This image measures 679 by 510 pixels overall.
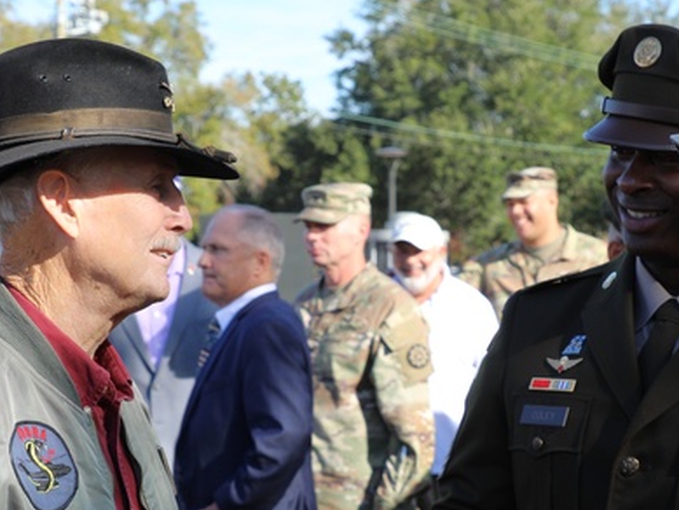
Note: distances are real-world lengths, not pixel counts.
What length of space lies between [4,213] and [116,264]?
0.60 feet

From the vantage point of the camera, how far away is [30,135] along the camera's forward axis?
218 centimetres

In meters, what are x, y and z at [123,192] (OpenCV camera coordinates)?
(-0.32, -0.09, 2.24)

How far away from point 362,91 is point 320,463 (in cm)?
7223

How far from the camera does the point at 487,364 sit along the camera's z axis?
2.99 metres

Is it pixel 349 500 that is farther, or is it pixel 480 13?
pixel 480 13

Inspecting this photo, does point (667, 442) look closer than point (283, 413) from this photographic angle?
Yes

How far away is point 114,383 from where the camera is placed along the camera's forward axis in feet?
7.55

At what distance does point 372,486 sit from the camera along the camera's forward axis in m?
6.09

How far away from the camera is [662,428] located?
8.57ft

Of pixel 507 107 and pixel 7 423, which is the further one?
pixel 507 107

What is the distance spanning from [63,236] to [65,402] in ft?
0.85

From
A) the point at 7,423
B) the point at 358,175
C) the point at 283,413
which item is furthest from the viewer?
the point at 358,175

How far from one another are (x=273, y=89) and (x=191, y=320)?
42.1 meters

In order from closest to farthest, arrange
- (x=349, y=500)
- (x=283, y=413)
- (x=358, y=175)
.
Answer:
(x=283, y=413) < (x=349, y=500) < (x=358, y=175)

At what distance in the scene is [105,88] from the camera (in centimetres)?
222

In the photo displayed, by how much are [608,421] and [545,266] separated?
6176 mm

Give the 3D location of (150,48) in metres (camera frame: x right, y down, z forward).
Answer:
(-5.03, -5.51, 40.23)

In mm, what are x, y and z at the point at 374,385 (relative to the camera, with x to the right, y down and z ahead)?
(145, 541, 6129)

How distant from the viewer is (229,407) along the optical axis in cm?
528

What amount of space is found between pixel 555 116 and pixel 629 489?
241 ft

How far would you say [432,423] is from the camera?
19.9 ft

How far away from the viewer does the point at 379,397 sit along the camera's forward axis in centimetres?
607
